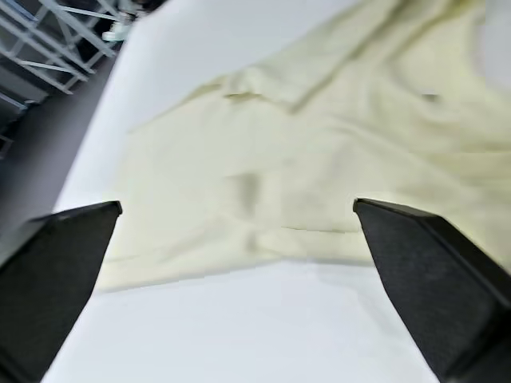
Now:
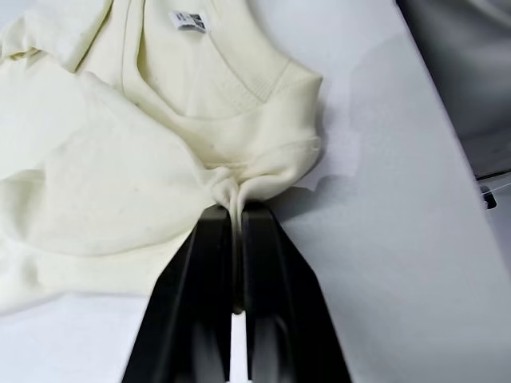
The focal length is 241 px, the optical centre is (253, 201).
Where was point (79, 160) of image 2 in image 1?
[285, 180]
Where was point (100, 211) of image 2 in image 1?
[305, 213]
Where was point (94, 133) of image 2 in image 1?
[297, 164]
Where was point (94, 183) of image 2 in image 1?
[299, 195]
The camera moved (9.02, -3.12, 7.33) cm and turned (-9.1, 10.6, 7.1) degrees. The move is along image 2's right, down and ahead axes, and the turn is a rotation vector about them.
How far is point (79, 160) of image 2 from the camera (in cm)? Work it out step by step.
Match in image 1: (285, 180)
Lens distortion: small
Corrected for the turn = (285, 180) rotated by (9.1, -10.6, -7.1) degrees = (235, 140)
Parallax in x = 235 - 79 = 156 px
Pixels from centre = 235 - 253 = -18 px
Depth = (focal length * move right - pixels from centre * move ahead) / parallax = (241 * 9.02 - (-18) * 7.33) / 156 = (2173.82 - (-131.94)) / 156 = 2305.76 / 156 = 14.8 cm
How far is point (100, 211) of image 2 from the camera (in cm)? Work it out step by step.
Match in image 1: (305, 213)
Lens distortion: small
Corrected for the turn = (305, 213) rotated by (9.1, -10.6, -7.1) degrees = (259, 171)
Parallax in x = 259 - 100 = 159 px
Pixels from centre = 259 - 253 = 6 px
Depth = (focal length * move right - pixels from centre * move ahead) / parallax = (241 * 9.02 - 6 * 7.33) / 159 = (2173.82 - 43.98) / 159 = 2129.84 / 159 = 13.4 cm
